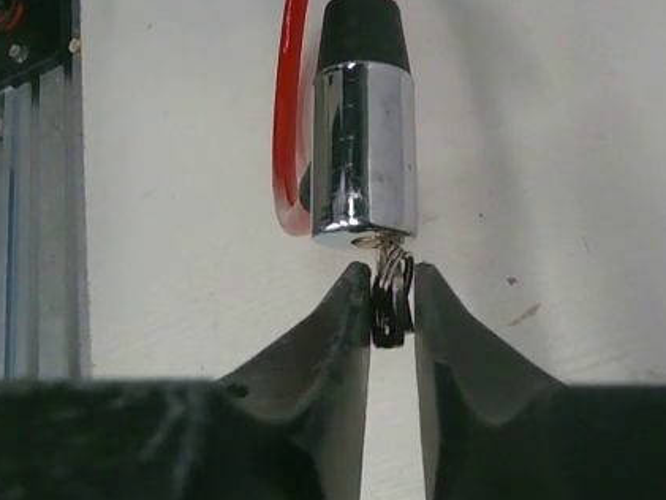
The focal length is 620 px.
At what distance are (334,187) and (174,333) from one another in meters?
0.23

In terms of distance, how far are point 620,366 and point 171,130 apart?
286 mm

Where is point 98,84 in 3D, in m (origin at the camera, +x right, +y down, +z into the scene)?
(-0.158, -0.113, 0.429)

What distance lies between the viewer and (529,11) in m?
0.31

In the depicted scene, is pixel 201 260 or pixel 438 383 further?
pixel 201 260

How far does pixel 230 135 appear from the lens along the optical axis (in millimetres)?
366

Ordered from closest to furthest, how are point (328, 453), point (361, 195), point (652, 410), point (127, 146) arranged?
point (652, 410), point (328, 453), point (361, 195), point (127, 146)

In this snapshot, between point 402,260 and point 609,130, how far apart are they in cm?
18.3

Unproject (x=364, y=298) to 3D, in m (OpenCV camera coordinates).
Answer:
(0.007, 0.009, 0.124)

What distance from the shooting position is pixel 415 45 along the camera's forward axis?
0.33m

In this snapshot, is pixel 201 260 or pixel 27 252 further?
pixel 27 252

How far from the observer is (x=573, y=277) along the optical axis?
0.855 ft

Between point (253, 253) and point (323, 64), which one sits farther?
point (253, 253)

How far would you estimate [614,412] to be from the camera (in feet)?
0.11

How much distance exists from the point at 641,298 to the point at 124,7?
392 mm

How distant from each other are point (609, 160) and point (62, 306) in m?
0.32

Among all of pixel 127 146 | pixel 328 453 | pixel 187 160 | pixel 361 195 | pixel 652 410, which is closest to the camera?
pixel 652 410

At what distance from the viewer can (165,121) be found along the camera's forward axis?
392 millimetres

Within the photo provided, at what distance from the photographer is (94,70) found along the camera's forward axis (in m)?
0.44

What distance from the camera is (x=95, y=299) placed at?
0.37m

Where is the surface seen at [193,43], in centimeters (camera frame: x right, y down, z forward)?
(-9.0, -13.5, 40.3)

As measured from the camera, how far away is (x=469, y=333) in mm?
98
